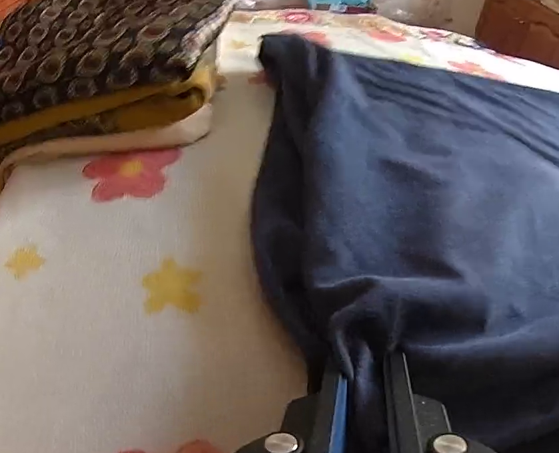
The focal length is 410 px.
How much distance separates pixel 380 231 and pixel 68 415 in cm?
13.1

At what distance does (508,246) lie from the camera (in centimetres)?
15.7

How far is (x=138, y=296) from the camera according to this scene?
145 mm

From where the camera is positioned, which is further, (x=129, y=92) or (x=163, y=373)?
(x=129, y=92)

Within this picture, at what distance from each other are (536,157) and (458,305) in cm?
15.4

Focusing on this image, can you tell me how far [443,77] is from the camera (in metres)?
0.290

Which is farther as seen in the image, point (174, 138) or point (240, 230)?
point (174, 138)

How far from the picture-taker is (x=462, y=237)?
15.6cm

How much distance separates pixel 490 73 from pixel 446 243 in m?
0.293

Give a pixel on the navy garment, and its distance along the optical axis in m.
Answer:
[511, 232], 0.165 m

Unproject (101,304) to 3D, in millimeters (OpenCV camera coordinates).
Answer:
(-67, 27, 141)

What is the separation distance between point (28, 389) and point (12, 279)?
53mm

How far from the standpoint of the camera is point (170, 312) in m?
0.141

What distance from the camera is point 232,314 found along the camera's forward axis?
0.142m

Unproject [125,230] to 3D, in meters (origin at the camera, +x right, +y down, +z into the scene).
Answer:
(-0.067, 0.001, 0.170)

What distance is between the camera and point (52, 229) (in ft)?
0.551

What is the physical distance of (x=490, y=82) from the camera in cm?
30.3

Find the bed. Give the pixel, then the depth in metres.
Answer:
(111, 285), 0.148 metres

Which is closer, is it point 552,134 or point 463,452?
point 463,452
